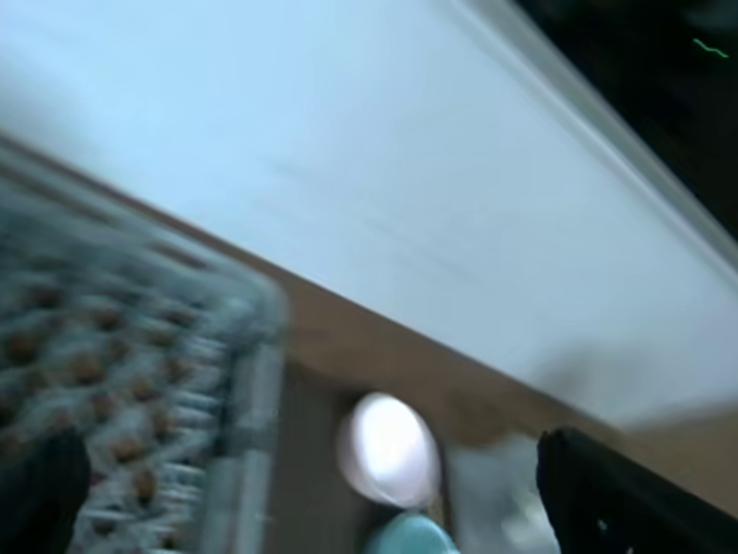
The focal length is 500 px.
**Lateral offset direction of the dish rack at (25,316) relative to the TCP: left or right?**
left

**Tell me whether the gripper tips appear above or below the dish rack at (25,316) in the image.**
below

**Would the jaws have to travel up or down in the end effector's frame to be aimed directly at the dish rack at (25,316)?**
down

